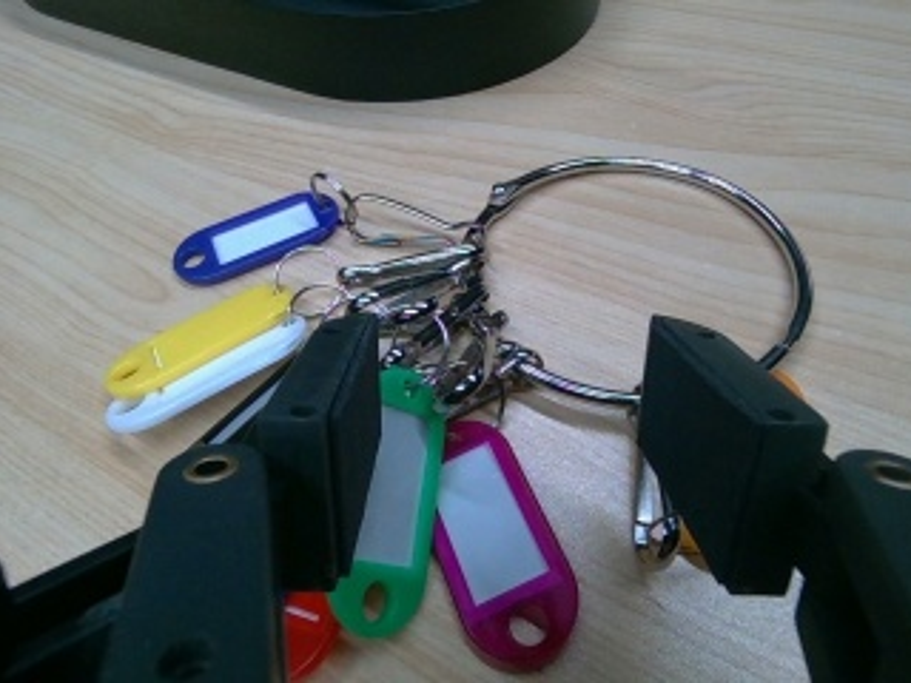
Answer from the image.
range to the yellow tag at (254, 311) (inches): 5.9
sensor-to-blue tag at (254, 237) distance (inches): 6.7
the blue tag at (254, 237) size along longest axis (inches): 1.9
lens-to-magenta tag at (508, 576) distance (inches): 4.4
